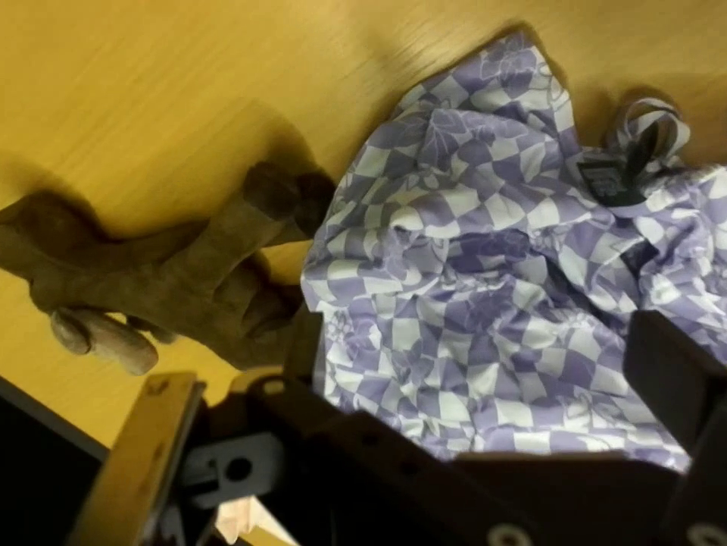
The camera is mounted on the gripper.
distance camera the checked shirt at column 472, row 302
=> about 228 millimeters
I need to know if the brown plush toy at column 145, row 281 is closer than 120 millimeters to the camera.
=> no
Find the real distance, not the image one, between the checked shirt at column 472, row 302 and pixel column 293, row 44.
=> about 145 millimeters
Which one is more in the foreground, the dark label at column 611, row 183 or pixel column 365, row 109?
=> the dark label at column 611, row 183
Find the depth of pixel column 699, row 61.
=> about 236 millimeters
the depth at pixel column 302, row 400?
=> about 108 millimeters
